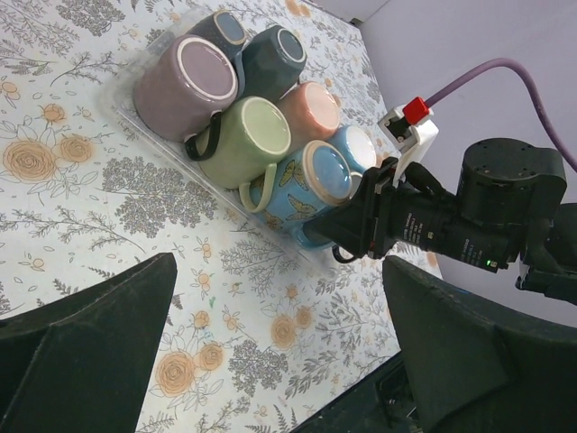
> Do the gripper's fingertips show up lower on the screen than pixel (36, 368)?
no
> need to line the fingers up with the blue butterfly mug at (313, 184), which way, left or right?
right
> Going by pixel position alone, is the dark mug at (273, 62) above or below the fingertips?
above
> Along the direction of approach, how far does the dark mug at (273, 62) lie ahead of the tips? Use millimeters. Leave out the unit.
339
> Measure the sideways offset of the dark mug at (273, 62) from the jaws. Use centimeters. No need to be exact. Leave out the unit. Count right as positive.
-1
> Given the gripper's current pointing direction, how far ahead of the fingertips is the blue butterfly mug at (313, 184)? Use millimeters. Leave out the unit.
196
